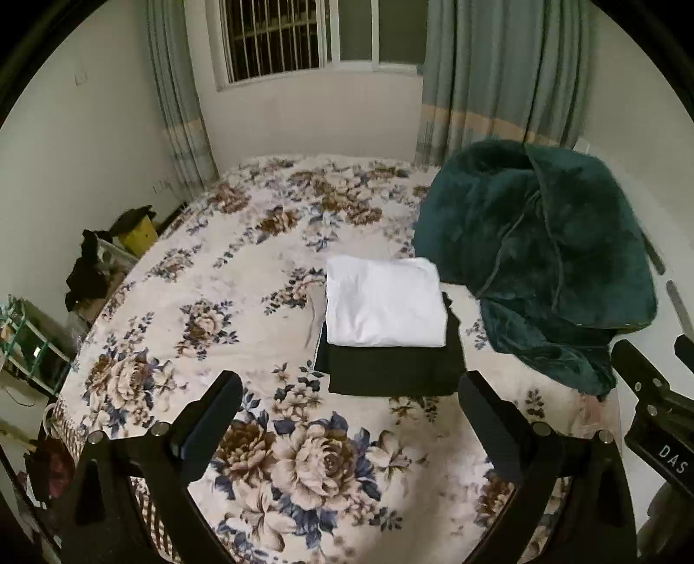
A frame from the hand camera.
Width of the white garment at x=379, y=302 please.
0.209 m
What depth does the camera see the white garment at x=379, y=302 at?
0.458 m
